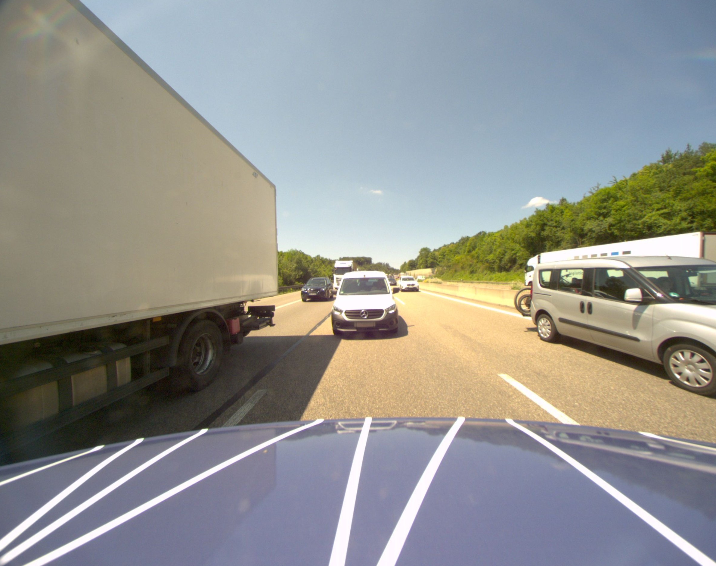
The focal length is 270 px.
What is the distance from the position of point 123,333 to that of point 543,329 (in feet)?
23.6

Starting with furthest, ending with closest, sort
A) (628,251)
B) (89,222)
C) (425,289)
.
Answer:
1. (425,289)
2. (628,251)
3. (89,222)

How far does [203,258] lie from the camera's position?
4.08m

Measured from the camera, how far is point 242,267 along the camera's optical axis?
17.1ft

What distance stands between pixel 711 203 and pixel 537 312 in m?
39.4

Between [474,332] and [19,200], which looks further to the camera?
[474,332]

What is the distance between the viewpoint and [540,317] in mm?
6035

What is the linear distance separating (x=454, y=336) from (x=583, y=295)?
10.0ft

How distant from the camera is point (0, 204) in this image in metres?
1.92

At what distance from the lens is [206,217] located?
4.17 meters

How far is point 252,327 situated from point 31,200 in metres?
4.80

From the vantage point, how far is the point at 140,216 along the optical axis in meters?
3.00

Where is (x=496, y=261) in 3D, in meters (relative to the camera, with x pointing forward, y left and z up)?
(70.51, -36.61, 5.52)

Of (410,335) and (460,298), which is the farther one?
(460,298)

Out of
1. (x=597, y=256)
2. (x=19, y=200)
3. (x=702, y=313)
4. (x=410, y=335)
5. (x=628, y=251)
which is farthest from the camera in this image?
(x=597, y=256)

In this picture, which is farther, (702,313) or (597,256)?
(597,256)

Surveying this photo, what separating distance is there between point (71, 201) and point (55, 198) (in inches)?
4.6

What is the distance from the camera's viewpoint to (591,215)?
4193 cm

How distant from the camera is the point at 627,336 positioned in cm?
395

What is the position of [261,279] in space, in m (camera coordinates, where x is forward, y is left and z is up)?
(6.06, 2.09, 0.07)

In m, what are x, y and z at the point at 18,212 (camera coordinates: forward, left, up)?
(2.01, 2.36, 0.49)

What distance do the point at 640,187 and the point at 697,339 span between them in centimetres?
5110

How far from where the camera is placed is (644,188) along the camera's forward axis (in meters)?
35.4
